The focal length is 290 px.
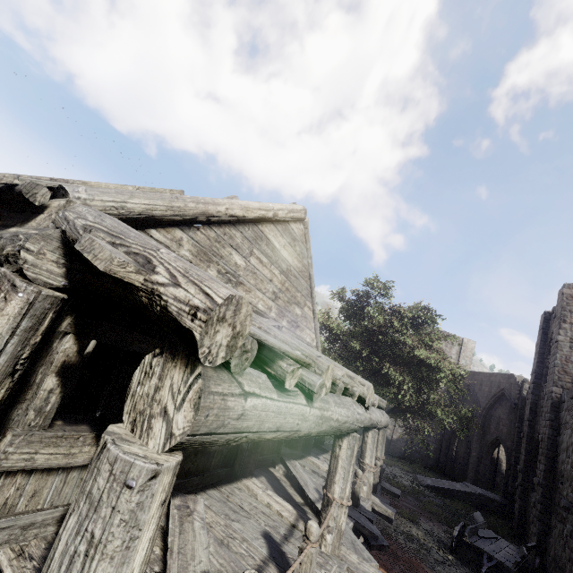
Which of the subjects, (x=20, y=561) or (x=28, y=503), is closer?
(x=20, y=561)

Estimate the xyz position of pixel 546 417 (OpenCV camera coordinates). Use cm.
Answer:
(1275, 643, 1405)

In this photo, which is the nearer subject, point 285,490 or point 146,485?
point 146,485

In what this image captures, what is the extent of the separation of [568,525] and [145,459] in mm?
14877

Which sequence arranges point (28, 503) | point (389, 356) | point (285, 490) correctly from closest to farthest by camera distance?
1. point (28, 503)
2. point (285, 490)
3. point (389, 356)

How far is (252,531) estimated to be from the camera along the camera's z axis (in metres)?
4.30

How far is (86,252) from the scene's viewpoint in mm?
1741

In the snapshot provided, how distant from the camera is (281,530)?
4.59 meters

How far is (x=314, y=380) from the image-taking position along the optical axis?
10.2 ft

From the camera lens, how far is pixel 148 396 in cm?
165

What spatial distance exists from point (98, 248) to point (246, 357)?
1144mm

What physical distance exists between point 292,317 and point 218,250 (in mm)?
3373

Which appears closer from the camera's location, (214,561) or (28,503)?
(28,503)

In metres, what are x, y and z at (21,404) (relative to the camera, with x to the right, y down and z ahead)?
(-2.49, 1.11, 2.69)

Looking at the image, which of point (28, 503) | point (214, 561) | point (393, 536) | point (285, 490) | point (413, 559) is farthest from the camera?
point (393, 536)

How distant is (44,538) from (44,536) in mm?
26

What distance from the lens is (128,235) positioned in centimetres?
224

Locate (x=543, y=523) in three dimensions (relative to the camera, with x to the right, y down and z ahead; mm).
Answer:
(11184, 10326, 12492)

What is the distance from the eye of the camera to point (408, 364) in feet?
55.6

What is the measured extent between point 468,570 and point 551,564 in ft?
13.7

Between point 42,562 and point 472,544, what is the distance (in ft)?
46.2

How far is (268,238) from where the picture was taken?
621cm

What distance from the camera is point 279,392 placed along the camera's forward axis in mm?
2793
